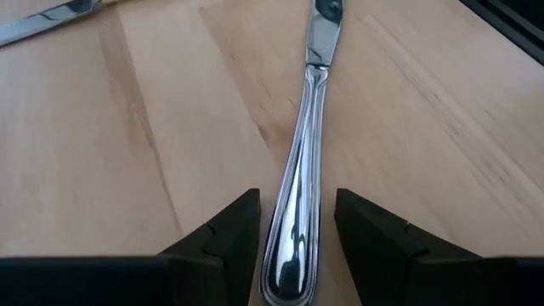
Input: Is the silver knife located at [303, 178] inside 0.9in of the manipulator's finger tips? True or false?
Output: true
